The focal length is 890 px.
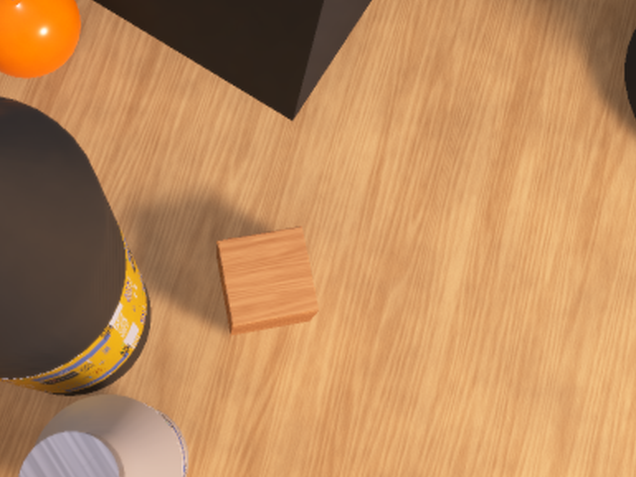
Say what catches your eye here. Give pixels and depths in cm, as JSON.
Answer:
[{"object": "bottle", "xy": [93, 476], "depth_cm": 26.7}, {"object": "cube", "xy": [266, 281], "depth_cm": 47.2}]

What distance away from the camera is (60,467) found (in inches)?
10.48

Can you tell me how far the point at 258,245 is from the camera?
47.6 centimetres

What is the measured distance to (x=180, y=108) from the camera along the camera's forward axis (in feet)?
1.759

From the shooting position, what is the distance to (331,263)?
20.72 inches

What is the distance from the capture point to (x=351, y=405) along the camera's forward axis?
51.0cm

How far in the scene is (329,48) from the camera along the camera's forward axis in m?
0.506

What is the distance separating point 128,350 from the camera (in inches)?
17.56

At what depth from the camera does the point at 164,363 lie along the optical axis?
1.649ft
